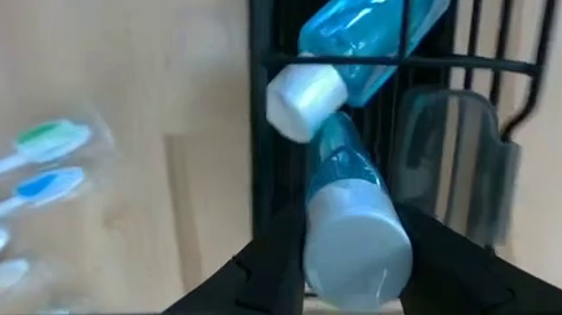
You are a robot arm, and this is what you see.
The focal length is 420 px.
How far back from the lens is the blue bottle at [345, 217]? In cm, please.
Roughly 7.8 centimetres
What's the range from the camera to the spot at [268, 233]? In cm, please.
Roughly 8.7 centimetres
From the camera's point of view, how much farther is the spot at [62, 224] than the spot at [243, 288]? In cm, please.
Roughly 16.7 centimetres
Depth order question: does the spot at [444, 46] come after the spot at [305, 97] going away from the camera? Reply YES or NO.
YES
